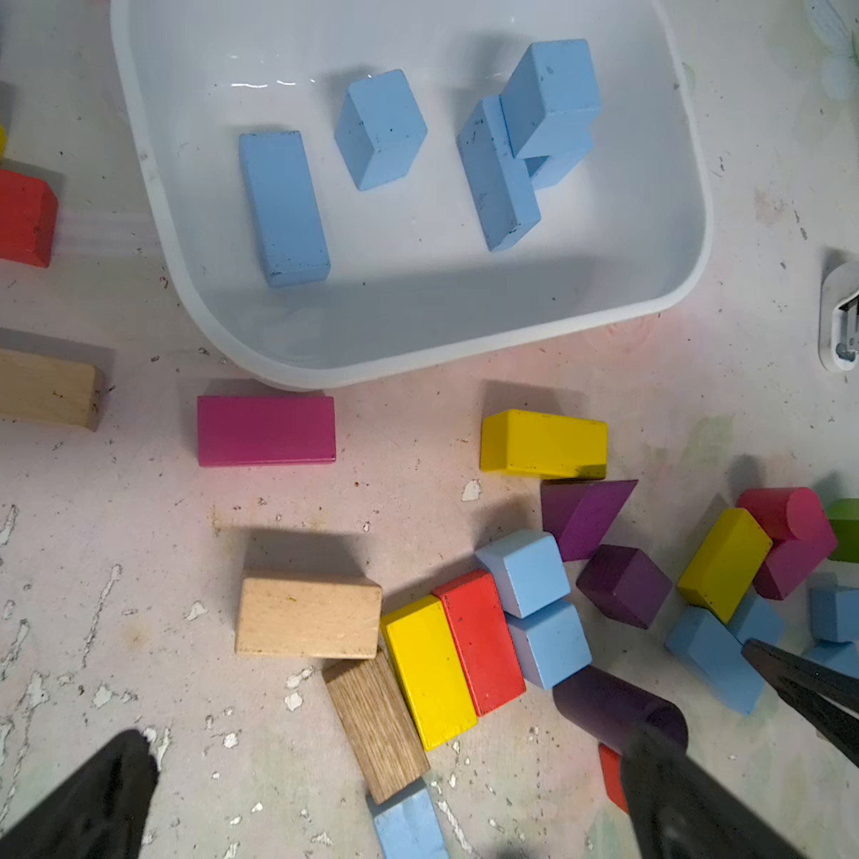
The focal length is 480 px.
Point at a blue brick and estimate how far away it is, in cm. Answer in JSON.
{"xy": [278, 177], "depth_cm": 21.8}
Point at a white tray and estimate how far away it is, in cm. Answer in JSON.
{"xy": [230, 66], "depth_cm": 21.4}
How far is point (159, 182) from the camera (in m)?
0.159
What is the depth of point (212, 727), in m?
0.211
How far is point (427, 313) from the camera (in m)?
0.249
